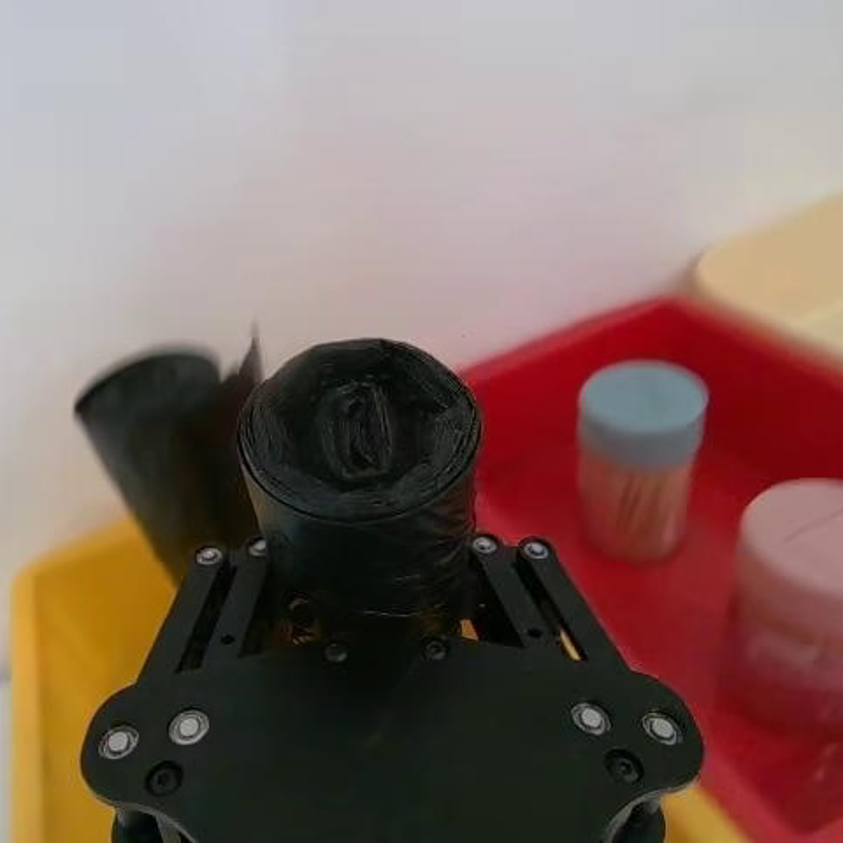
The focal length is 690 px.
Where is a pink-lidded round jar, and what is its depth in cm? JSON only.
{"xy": [824, 552], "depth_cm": 18.6}
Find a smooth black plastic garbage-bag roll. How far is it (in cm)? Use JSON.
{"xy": [160, 413], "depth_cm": 16.9}
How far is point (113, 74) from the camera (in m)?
0.240
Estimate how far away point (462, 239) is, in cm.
33.7
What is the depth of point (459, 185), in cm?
32.2
